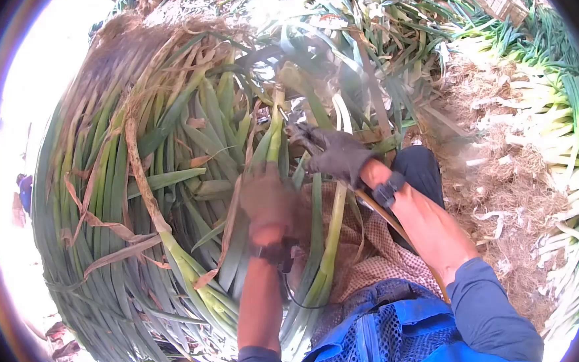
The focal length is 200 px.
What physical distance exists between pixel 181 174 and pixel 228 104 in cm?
19.2

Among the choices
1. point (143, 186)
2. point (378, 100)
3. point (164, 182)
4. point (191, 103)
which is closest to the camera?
point (143, 186)

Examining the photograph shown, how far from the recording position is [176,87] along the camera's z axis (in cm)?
37.0

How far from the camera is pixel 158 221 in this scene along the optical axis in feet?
1.005

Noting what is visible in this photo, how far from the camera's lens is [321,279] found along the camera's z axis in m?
0.382

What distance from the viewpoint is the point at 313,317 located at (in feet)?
1.277

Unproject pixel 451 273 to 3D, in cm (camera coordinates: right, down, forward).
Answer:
(23.4, 13.4, 20.1)

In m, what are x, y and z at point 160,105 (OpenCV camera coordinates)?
(-0.274, -0.159, 0.340)

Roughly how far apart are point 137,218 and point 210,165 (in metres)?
0.193

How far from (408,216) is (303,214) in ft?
0.691

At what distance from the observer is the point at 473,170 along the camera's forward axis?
1.495ft

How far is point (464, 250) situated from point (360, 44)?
22.65 inches

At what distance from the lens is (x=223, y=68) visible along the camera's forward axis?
44.7 cm

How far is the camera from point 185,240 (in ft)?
1.201

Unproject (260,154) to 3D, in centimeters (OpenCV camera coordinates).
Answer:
(-6.5, -6.0, 44.5)

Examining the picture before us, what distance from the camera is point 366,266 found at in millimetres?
393

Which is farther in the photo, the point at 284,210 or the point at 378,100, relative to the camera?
the point at 378,100

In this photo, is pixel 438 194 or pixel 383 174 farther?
pixel 438 194

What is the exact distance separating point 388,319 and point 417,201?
174 mm

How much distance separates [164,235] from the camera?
31.2cm

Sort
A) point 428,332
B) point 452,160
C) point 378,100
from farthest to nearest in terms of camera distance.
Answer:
point 452,160
point 378,100
point 428,332

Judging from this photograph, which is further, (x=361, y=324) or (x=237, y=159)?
(x=237, y=159)

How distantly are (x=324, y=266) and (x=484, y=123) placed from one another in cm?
73.3
